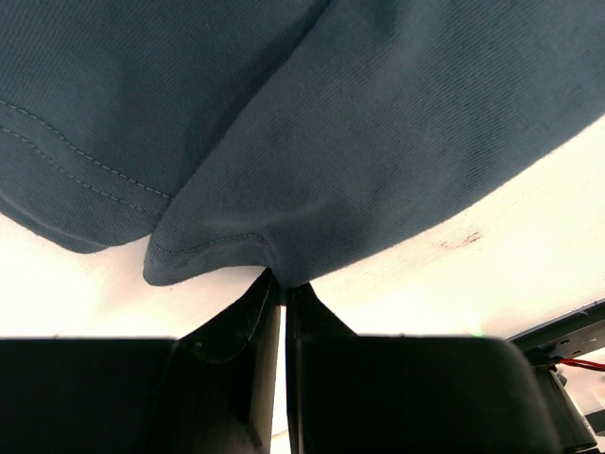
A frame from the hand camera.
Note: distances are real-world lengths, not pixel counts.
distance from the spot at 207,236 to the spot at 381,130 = 5.8 cm.
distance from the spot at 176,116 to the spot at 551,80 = 8.7 cm.
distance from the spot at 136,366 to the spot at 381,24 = 7.3 cm.
